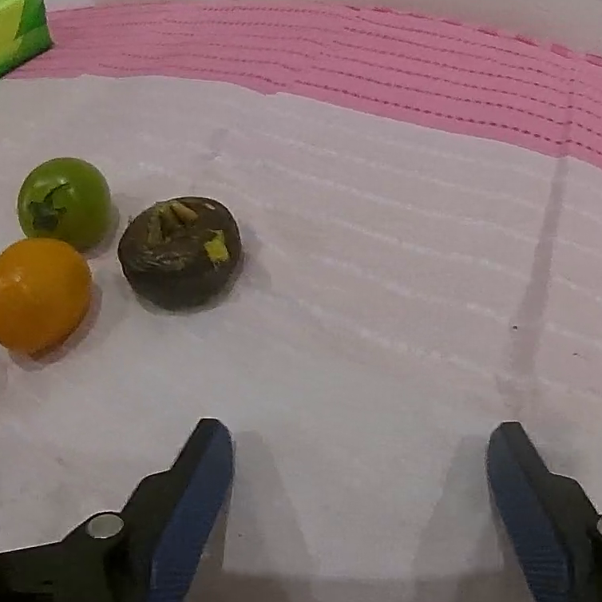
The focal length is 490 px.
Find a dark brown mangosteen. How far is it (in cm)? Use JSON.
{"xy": [180, 253], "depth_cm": 14.1}
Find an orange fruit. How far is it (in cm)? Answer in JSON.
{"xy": [34, 293], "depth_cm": 12.4}
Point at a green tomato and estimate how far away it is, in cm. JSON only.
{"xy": [65, 201], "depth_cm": 14.9}
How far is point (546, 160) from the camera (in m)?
0.204
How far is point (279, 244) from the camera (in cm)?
17.0
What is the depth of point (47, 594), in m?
0.057
